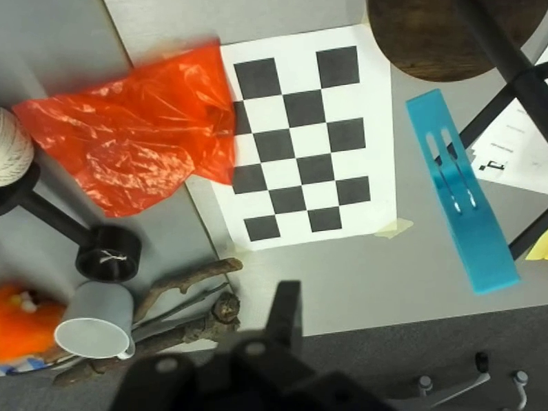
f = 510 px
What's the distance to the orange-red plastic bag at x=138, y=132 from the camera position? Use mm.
~507 mm

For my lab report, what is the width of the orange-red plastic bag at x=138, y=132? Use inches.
~7.2 in

